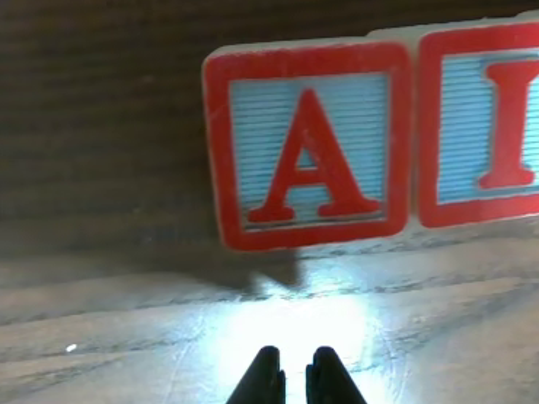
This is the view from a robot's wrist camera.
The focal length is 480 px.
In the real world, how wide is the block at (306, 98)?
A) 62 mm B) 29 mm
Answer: B) 29 mm
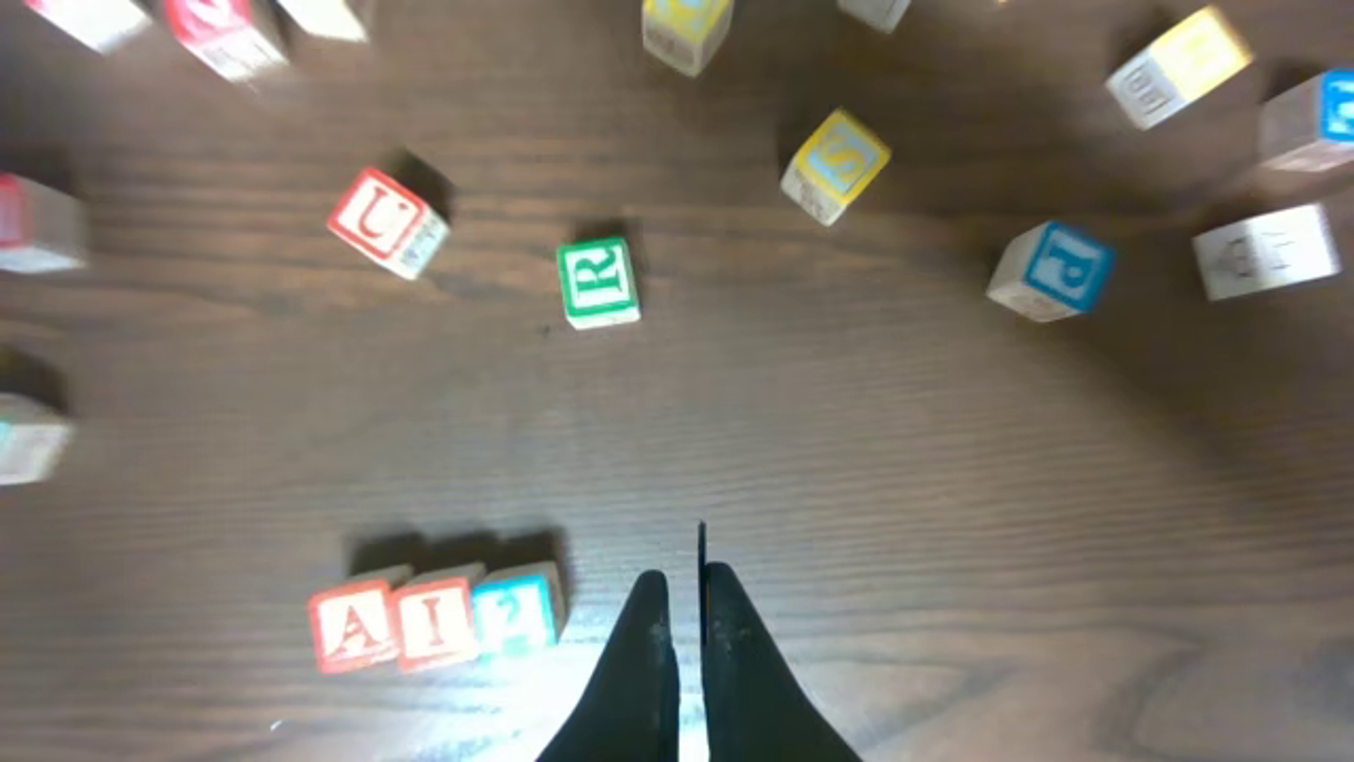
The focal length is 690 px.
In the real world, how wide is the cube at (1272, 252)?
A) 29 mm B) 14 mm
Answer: A) 29 mm
